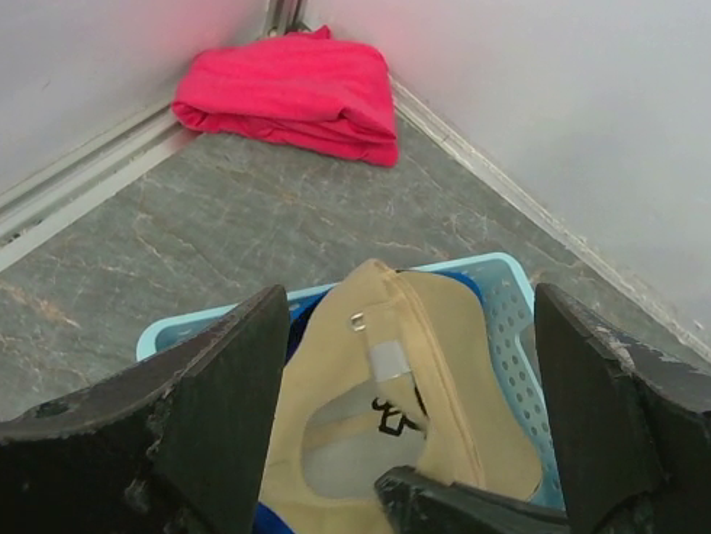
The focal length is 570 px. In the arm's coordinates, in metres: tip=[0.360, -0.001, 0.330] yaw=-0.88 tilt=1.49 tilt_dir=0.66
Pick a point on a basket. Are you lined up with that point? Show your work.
Basket: pixel (498, 273)
Going straight down, the gripper lands at: (233, 492)
Offset right in the image ≈ 0.181 m
Offset up in the image ≈ 0.172 m
Image right, in the arm's axes = (cos(yaw), sin(yaw)) = (cos(-0.88), sin(-0.88)) = (0.637, -0.771)
Image up, in the arm's axes = (-sin(yaw), cos(yaw)) = (0.771, 0.637)
Move = offset right × image right + offset up × image up = 0.181 × (0.637, -0.771) + 0.172 × (0.771, 0.637) = (0.248, -0.030) m
New position = tip + move = (0.360, -0.001) + (0.248, -0.030) = (0.608, -0.031) m
Distance to move = √(0.248² + (-0.030)²) = 0.250 m
Lined up (within 0.02 m)? 0.250 ≥ 0.02, so no
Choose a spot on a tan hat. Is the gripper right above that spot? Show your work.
Tan hat: pixel (377, 327)
Going straight down, the gripper lands at: (233, 492)
Offset right in the image ≈ 0.052 m
Offset up in the image ≈ 0.074 m
Image right, in the arm's axes = (cos(yaw), sin(yaw)) = (cos(-0.88), sin(-0.88)) = (0.637, -0.771)
Image up, in the arm's axes = (-sin(yaw), cos(yaw)) = (0.771, 0.637)
Move = offset right × image right + offset up × image up = 0.052 × (0.637, -0.771) + 0.074 × (0.771, 0.637) = (0.090, 0.007) m
New position = tip + move = (0.360, -0.001) + (0.090, 0.007) = (0.450, 0.006) m
Distance to move = √(0.090² + 0.007²) = 0.090 m
Lined up (within 0.02 m)? 0.090 ≥ 0.02, so no
